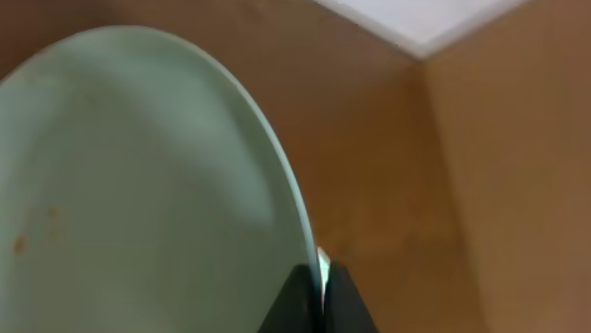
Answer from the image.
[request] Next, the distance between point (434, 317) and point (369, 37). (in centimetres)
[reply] 40.3 cm
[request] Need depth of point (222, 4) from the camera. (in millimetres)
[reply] 433 mm
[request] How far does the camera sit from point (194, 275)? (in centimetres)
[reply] 10.9 cm
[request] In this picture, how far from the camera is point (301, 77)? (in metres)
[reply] 0.479 m
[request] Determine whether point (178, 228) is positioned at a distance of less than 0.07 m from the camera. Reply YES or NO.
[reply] NO
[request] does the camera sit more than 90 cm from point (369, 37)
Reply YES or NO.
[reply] NO
